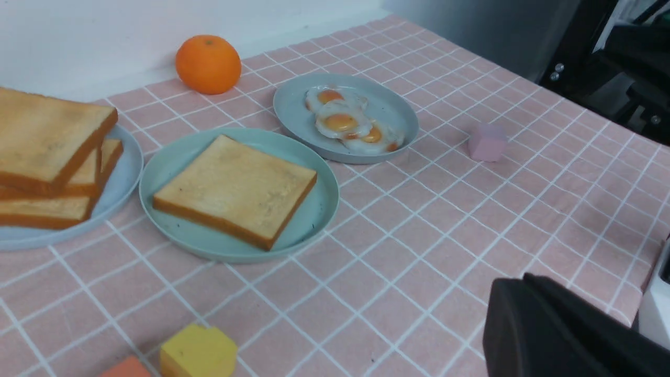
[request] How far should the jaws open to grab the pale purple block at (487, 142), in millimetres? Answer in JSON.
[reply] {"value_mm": 44}
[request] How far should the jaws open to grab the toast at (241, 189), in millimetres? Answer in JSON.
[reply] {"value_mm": 114}
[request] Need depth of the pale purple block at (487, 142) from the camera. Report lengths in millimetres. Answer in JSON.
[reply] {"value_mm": 585}
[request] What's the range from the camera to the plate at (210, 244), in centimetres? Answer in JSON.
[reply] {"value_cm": 41.2}
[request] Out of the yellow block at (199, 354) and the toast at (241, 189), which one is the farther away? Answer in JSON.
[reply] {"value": "toast"}
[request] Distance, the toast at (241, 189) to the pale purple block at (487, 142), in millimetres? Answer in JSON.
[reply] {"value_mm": 313}
